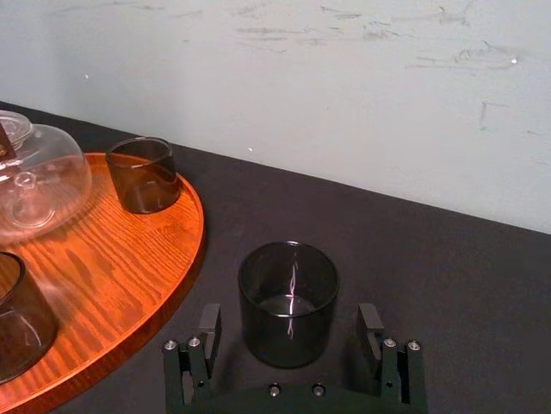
**how far is point 339,304 from point 100,163 in real life
(in mm) Return JSON.**
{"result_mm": 360}

**how far is point 232,17 from point 208,249 in real life
(in mm) Return JSON.**
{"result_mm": 258}

**how far is point 266,223 from point 460,389 in real life
(in mm) Return JSON.**
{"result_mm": 216}

**What's the z-distance of point 460,389 from the camera? (in mm) Return JSON.**
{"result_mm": 216}

**Depth ordering question: point 129,247 in front of point 339,304 relative to the camera? Return JSON.**
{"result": false}

